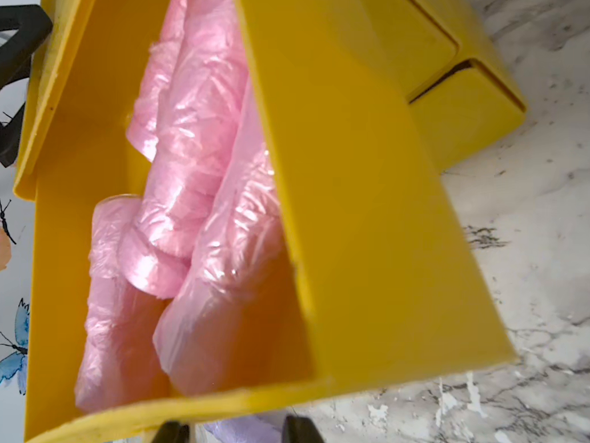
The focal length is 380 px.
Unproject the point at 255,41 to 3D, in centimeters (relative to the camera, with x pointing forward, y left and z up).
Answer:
(7.2, 0.8, 3.1)

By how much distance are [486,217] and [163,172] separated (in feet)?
0.645

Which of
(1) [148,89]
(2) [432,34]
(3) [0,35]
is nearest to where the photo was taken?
(1) [148,89]

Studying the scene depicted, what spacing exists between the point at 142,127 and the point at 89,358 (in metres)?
0.089

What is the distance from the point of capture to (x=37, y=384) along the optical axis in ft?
0.477

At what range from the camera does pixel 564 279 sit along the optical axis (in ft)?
0.710

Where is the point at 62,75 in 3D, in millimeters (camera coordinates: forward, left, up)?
(144, 96, 57)

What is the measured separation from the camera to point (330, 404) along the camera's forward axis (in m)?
0.297

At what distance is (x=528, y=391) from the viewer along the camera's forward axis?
0.218 meters

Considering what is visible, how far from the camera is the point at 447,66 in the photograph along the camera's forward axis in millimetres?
188

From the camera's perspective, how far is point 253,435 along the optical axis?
0.309 metres

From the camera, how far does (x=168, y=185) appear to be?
0.118m

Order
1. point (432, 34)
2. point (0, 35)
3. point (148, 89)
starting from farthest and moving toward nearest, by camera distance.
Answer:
1. point (0, 35)
2. point (432, 34)
3. point (148, 89)

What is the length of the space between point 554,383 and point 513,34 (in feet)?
0.593

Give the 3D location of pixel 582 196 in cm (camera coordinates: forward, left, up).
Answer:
(21.8, -13.7, 1.1)

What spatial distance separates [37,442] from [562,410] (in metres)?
0.230

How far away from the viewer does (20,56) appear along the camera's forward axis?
181mm

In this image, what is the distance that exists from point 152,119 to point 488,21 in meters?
0.225

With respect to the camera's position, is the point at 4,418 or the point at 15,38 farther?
the point at 4,418

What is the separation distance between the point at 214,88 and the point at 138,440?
1.768ft

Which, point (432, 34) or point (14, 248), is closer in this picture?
point (432, 34)

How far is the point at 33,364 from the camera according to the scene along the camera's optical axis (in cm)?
14.7
